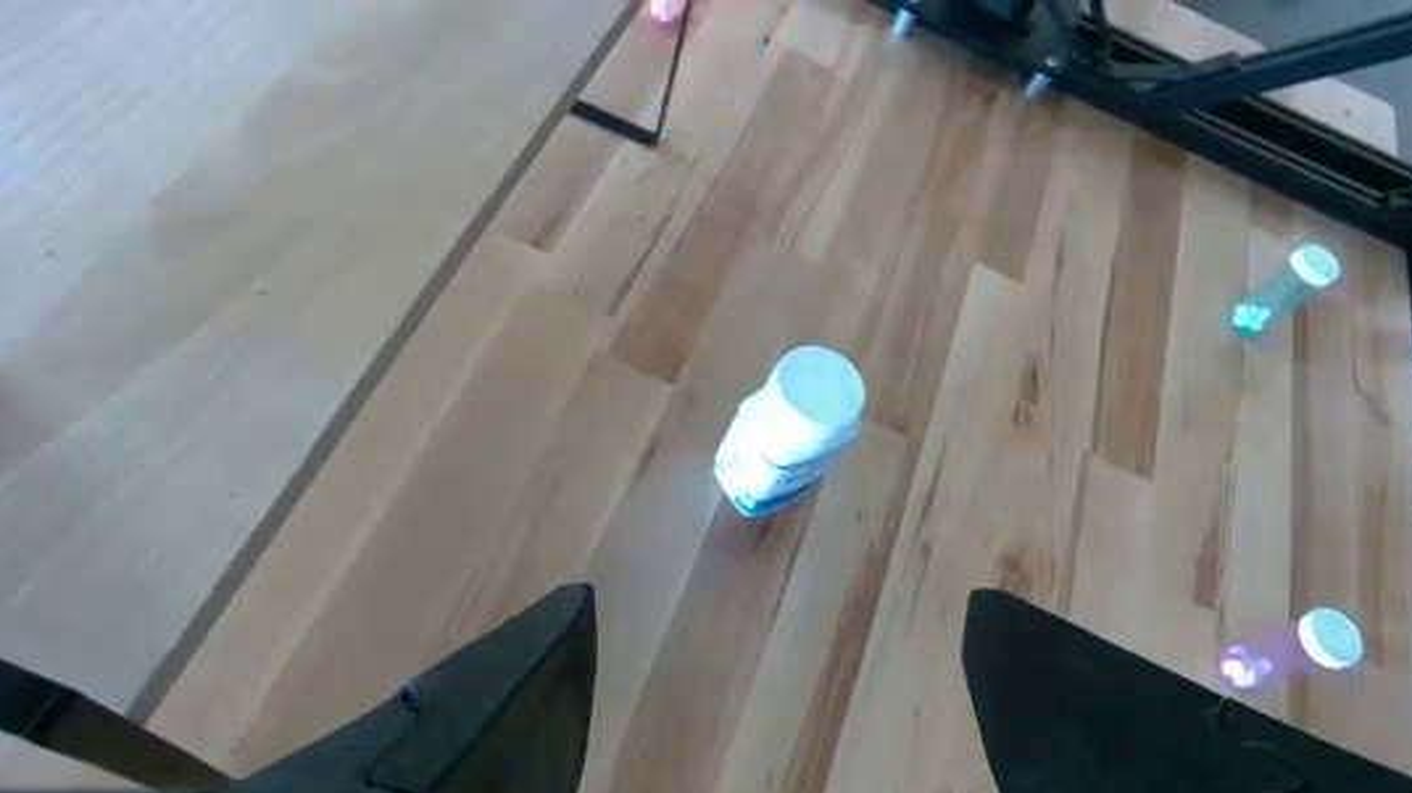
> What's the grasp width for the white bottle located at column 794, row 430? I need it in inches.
approximately 1.8 inches
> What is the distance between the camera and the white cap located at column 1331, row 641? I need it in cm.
approximately 37.9 centimetres
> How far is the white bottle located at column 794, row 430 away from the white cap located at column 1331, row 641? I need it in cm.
approximately 26.4 centimetres
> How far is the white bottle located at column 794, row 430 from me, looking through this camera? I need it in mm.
approximately 346 millimetres
